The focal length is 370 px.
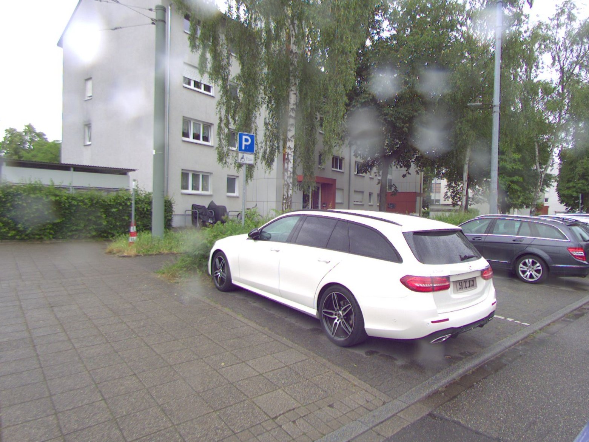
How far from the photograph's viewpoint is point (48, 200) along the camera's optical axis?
11720 millimetres

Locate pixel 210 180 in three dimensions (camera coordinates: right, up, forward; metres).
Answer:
(-4.66, 2.18, 21.25)

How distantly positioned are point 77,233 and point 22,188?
6.26ft

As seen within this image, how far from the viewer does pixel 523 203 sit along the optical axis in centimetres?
4818

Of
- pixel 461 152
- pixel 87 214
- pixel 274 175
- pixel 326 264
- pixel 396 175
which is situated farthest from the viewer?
pixel 396 175

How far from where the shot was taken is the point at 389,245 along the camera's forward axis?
4.00 m

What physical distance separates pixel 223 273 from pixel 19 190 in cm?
859

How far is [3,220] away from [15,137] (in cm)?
7049

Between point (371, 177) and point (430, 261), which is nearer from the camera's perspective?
point (430, 261)

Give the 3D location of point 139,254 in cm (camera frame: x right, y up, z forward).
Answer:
(-382, -81, 955)

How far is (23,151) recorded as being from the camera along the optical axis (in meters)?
67.8

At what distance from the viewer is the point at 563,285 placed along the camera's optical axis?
25.5 feet

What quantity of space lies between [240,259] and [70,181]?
975 centimetres

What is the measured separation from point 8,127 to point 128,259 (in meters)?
76.2

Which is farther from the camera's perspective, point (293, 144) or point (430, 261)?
point (293, 144)

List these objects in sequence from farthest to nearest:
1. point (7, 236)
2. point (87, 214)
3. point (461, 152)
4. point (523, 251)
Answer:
point (461, 152), point (87, 214), point (7, 236), point (523, 251)

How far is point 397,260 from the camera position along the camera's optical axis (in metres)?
3.82

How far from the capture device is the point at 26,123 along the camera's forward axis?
70278 mm

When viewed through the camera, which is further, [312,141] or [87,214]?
[312,141]

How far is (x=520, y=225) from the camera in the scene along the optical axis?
27.5 feet

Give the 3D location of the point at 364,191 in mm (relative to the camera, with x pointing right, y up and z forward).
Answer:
(6835, 2719, 35864)

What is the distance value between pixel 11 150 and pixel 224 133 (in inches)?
2794

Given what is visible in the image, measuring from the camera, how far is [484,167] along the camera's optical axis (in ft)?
97.3
